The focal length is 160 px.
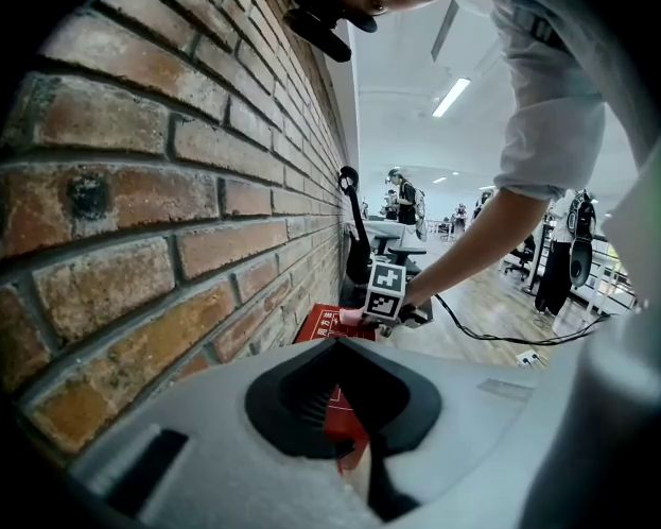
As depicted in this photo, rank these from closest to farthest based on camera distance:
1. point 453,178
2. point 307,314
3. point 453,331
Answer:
point 307,314 → point 453,331 → point 453,178

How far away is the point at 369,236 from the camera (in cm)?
153.6

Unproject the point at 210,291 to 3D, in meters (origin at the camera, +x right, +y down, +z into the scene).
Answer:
(-0.135, 0.031, 0.156)

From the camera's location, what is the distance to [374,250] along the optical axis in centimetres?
154.8

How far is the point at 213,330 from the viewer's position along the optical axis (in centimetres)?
15.7

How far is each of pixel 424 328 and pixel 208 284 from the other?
1.420 meters

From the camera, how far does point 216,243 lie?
6.43 inches

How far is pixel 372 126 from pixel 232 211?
3885mm

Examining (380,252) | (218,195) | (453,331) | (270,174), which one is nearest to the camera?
(218,195)

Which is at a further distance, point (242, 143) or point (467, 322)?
point (467, 322)

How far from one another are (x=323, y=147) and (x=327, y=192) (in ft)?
0.694

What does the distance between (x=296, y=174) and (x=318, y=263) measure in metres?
0.352

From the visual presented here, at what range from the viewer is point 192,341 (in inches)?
4.97

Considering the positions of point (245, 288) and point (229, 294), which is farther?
point (245, 288)

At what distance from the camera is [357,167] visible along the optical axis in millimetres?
1801

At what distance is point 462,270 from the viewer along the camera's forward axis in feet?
0.726

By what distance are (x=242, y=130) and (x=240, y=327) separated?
0.282 m

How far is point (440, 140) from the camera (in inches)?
100.19

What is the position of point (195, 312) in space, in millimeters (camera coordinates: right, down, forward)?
(-139, 50, 134)

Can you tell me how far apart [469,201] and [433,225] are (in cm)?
137.8

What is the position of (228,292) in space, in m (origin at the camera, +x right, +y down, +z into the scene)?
(-0.130, 0.036, 0.184)

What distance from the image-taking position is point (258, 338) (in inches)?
9.68

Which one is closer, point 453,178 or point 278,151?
point 278,151
